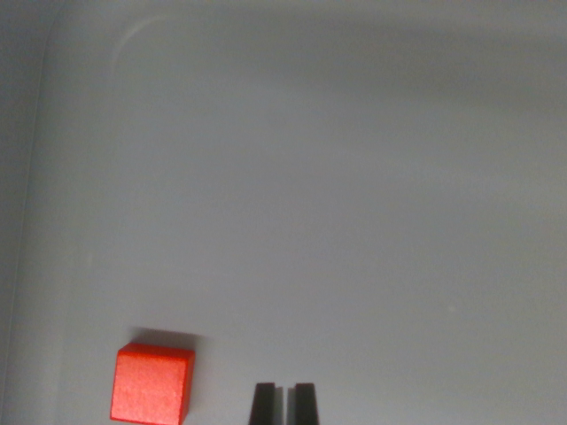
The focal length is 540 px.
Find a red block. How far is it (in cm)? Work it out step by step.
Location: (152, 375)
Endpoints: (114, 380), (190, 390)
Size in the image = sqrt((190 - 114)**2 + (390 - 380)**2) = 77 px
Real size ~ 4.6 cm
Distance = focal length * real size / size in the image = 540 * 4.6 / 77 = 32.3 cm
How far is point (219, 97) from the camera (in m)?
0.35
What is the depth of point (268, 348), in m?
0.35
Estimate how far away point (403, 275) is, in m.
0.35
